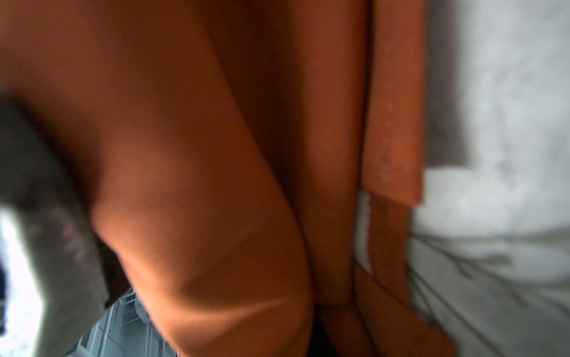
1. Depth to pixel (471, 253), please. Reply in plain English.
1.5 inches, roughly.
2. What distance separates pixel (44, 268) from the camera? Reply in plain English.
It's roughly 2.0 inches from the lens.
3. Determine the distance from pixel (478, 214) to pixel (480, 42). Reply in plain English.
About 1.1 inches apart.
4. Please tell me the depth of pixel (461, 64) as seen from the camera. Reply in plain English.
It's roughly 1.5 inches from the lens.
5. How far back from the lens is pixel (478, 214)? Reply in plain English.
Around 1.5 inches.
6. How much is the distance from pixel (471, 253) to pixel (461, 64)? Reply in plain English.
Straight line: 1.3 inches.
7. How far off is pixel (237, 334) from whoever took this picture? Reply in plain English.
Maybe 2.2 inches.
